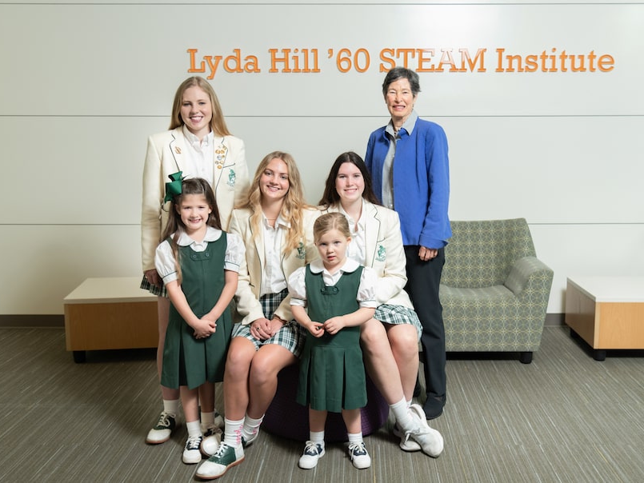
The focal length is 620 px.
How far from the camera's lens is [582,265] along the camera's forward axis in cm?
443

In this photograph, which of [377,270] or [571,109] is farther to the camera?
[571,109]

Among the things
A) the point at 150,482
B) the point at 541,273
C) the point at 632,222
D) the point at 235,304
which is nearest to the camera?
the point at 150,482

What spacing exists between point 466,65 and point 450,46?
16cm

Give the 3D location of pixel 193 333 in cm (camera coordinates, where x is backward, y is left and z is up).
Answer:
(-262, 54, -39)

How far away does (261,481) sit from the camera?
248 centimetres

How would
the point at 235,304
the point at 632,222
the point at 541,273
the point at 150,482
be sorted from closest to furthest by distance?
the point at 150,482, the point at 235,304, the point at 541,273, the point at 632,222

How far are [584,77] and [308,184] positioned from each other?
2000 millimetres

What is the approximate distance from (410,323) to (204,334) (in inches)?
35.5

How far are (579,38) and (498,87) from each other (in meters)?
0.61

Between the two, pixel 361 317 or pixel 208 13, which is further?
pixel 208 13

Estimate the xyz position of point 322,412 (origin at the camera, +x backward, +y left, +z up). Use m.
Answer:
(-2.61, 0.00, -0.72)

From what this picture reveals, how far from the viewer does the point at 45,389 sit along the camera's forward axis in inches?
134

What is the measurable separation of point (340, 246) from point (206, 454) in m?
1.06

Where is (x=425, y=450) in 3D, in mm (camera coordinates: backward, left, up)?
(-2673, -444, -900)

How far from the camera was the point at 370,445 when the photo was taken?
276cm

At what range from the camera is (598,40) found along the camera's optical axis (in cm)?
416

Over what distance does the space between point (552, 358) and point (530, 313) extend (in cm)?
35

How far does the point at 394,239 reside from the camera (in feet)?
9.37

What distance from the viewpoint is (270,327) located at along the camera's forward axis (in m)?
2.69

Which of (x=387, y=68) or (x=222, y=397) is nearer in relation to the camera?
(x=222, y=397)

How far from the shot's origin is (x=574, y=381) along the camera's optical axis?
345 centimetres

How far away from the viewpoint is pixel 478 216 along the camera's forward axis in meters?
4.37
